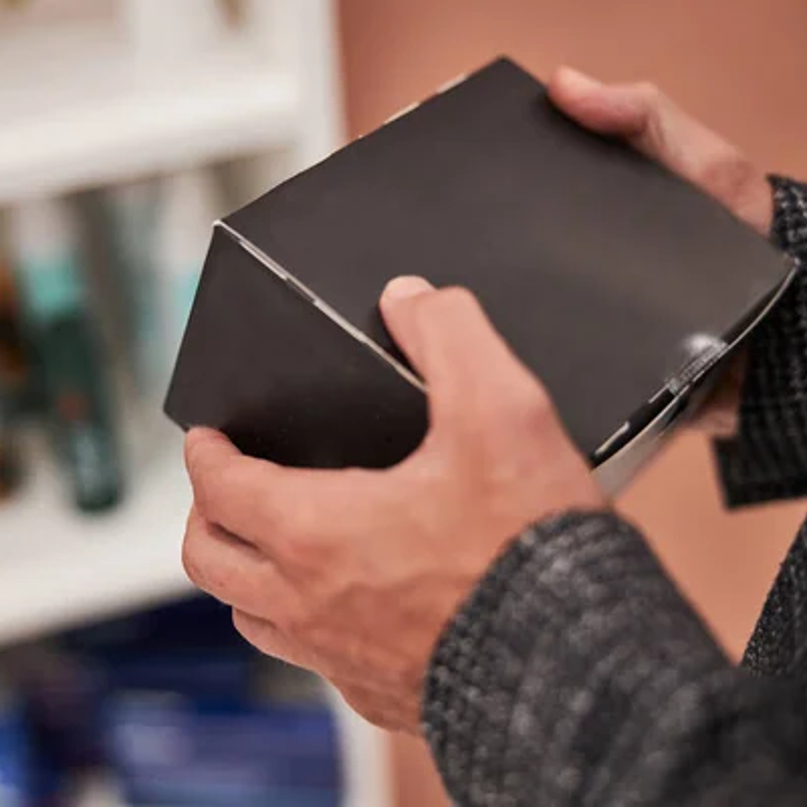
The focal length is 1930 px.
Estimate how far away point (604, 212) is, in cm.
64.4
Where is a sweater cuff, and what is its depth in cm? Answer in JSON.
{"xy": [791, 354], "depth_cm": 70.5}
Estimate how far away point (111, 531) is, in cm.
95.9
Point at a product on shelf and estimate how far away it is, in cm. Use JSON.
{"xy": [67, 354], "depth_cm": 92.0}
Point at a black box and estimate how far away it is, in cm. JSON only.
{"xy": [481, 231], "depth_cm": 63.8}
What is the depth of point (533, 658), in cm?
55.1
